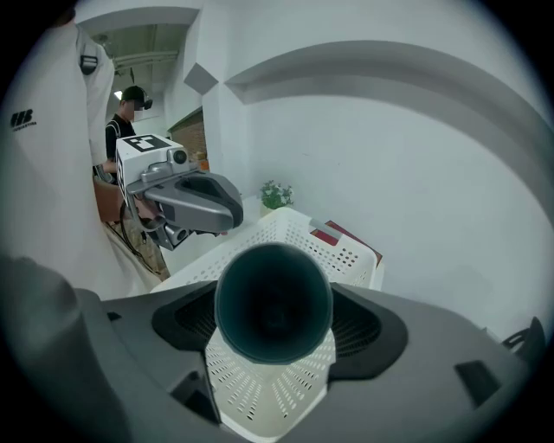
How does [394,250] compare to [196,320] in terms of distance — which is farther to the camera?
[394,250]

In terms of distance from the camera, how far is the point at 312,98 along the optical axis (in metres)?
0.475

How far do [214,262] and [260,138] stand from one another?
34.20 inches

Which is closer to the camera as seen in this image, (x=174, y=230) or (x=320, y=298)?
(x=320, y=298)

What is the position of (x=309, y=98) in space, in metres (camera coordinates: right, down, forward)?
(0.160, -0.574, 0.484)

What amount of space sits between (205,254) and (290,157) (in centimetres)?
69.0

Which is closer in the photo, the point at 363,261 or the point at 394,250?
the point at 363,261

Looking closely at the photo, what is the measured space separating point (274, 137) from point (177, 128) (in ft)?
12.213

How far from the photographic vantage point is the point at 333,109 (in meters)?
0.444

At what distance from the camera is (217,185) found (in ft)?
0.458

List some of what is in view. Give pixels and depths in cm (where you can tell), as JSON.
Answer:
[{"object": "dark round cup", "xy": [272, 300]}, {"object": "basket", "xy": [346, 252], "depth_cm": 27.3}]

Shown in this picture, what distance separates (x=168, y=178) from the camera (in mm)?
122

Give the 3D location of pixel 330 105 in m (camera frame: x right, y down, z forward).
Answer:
(0.238, -0.493, 0.445)

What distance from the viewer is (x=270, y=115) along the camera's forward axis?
2.224 feet

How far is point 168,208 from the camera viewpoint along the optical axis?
3.91 inches

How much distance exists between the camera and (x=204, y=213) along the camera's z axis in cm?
10.0

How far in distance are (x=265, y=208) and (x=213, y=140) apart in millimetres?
803

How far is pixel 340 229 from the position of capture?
1.908ft
